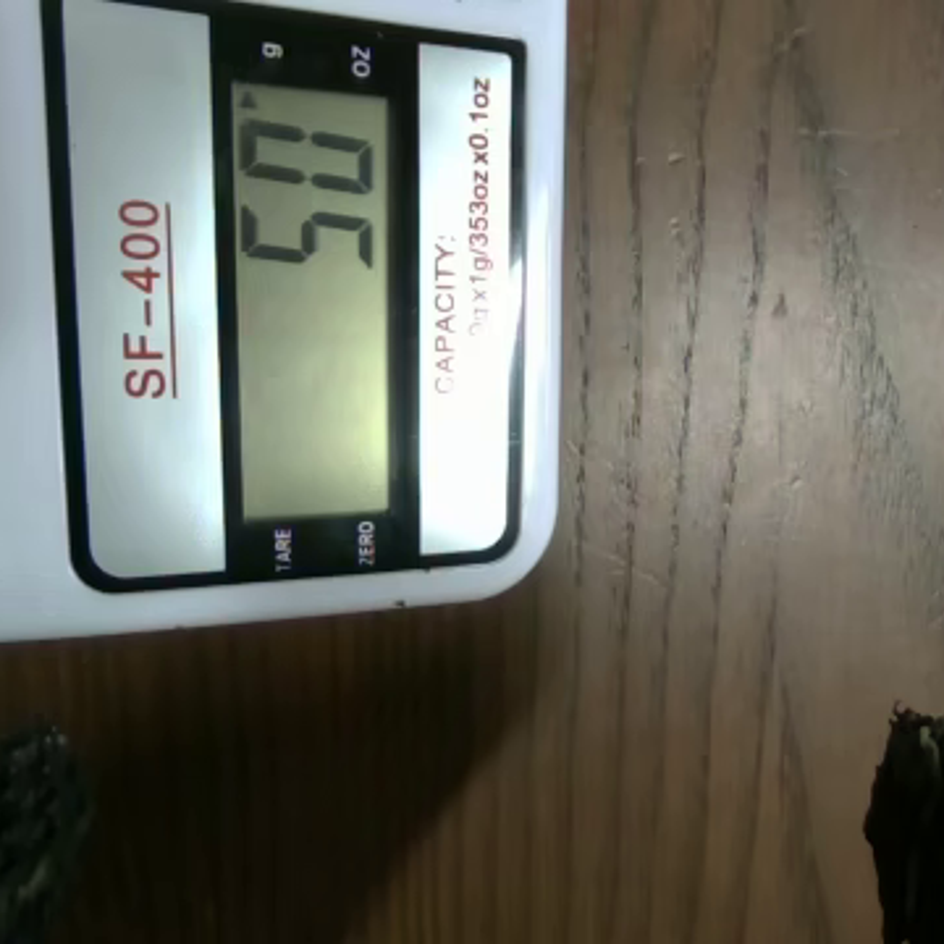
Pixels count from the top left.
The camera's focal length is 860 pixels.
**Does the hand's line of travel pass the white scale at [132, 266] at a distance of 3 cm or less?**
no

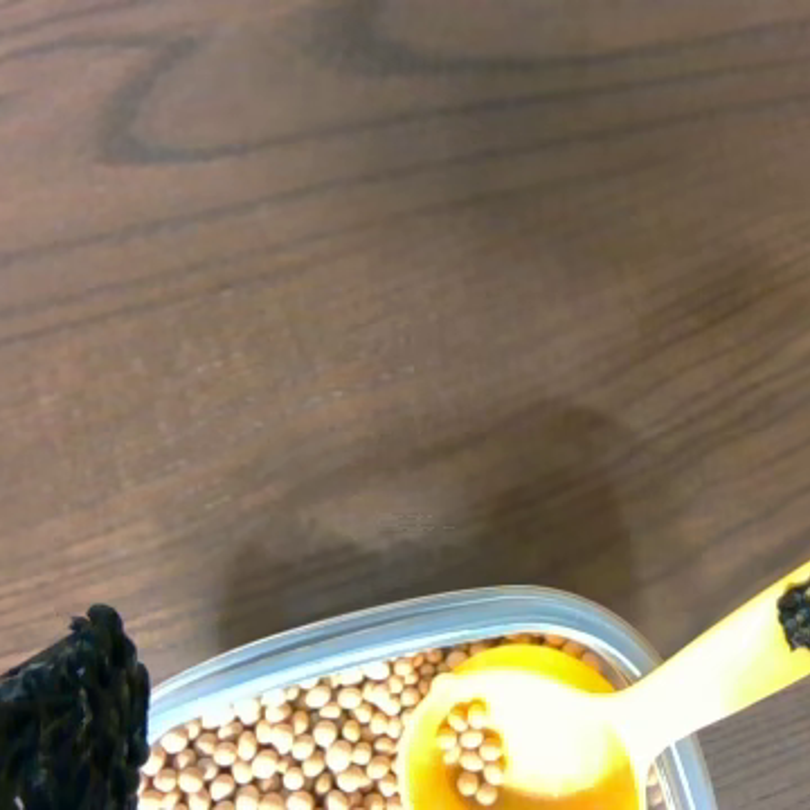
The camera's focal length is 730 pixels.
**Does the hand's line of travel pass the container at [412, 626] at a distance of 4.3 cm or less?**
no

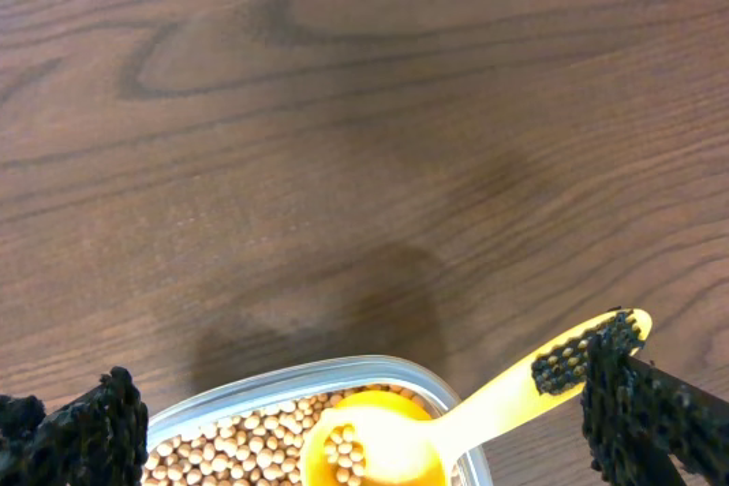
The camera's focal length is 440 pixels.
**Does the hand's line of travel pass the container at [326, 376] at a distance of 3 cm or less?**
no

